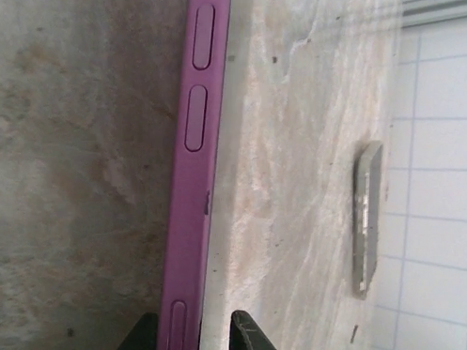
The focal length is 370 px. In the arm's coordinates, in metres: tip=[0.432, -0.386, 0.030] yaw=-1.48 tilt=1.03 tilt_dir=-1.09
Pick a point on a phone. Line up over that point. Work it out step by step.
Phone: at (208, 7)
Spot straight below the gripper: (139, 314)
Error right in the picture ≈ -0.002 m
Error up in the picture ≈ 0.078 m
Picture right, in the arm's axes = (cos(yaw), sin(yaw)) = (cos(-1.48), sin(-1.48)) = (0.091, -0.996)
Picture up, in the arm's axes = (-sin(yaw), cos(yaw)) = (0.996, 0.091)
Move = error right * picture right + error up * picture up = -0.002 * (0.091, -0.996) + 0.078 * (0.996, 0.091) = (0.078, 0.009) m
New position = tip + move = (0.432, -0.386) + (0.078, 0.009) = (0.510, -0.377) m
Length of the move = sqrt(0.078^2 + 0.009^2) = 0.079 m
Lined up to begin with (within 0.02 m)? 0.079 >= 0.02, so no
